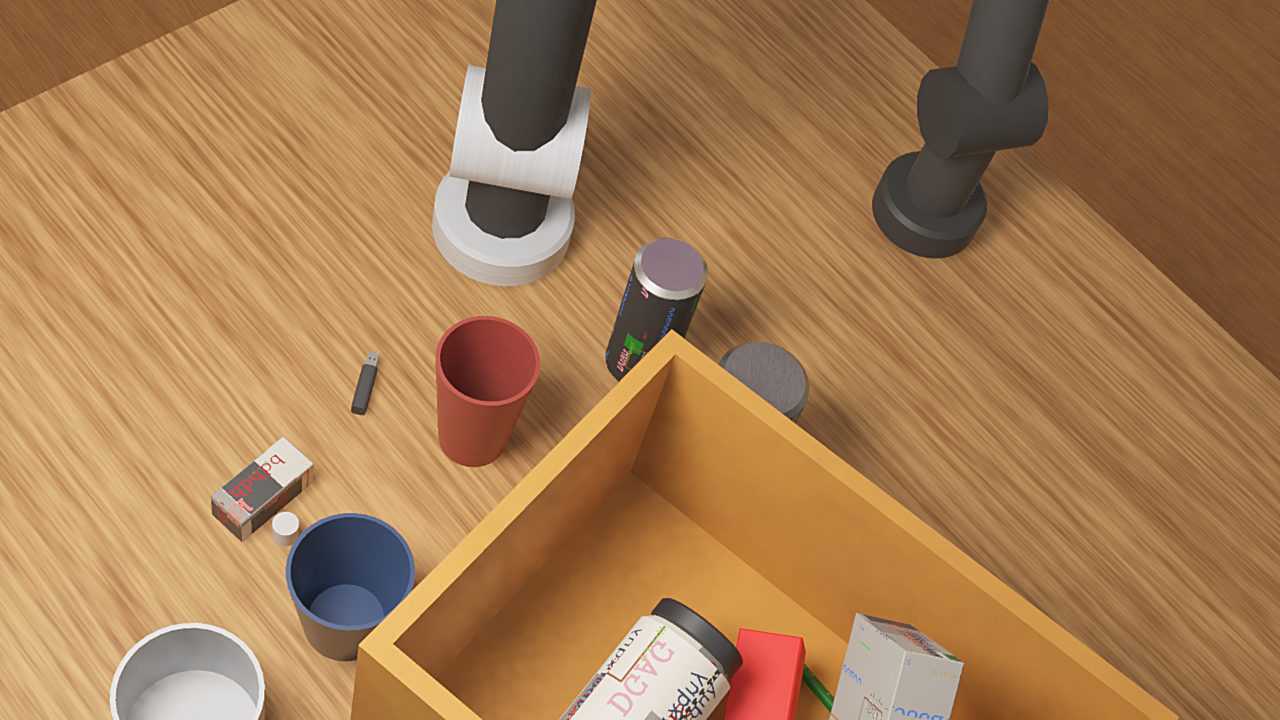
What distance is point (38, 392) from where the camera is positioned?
1210 millimetres

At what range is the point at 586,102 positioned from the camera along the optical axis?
4.015ft

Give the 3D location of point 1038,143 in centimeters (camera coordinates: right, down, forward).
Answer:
(56.1, -30.5, 240.4)

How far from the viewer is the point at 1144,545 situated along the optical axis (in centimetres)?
131.1

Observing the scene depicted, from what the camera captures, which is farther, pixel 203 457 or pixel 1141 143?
pixel 1141 143

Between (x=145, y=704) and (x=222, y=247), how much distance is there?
0.365 m

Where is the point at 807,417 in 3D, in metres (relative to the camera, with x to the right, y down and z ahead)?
(0.129, 0.044, 1.316)

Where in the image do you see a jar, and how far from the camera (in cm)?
(661, 670), 108.1 cm

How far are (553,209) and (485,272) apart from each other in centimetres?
7.5

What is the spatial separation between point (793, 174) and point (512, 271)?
0.278 m

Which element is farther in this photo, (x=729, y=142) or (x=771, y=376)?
(x=729, y=142)

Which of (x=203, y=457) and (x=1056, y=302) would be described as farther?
(x=1056, y=302)

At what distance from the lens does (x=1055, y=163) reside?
239.0 centimetres

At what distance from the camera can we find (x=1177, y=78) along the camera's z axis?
99.35 inches

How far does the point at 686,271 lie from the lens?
120.1 cm

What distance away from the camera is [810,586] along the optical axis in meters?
1.201

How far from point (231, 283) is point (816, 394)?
0.455 m

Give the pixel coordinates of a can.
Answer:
(655, 301)

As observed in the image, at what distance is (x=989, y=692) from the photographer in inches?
44.92
